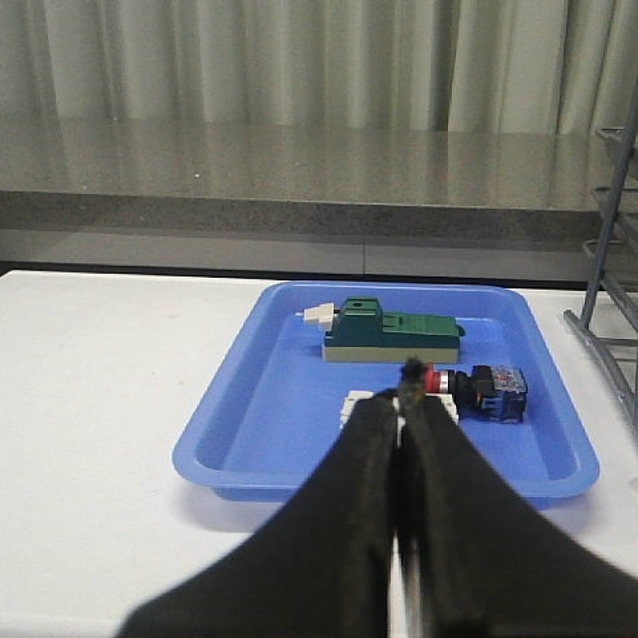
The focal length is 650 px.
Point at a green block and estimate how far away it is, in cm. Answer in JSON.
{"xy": [383, 331], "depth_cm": 54.4}
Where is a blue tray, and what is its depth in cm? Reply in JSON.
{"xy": [237, 424], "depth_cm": 45.5}
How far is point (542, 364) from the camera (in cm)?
50.1
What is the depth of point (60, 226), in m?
0.72
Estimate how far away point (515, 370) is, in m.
0.50
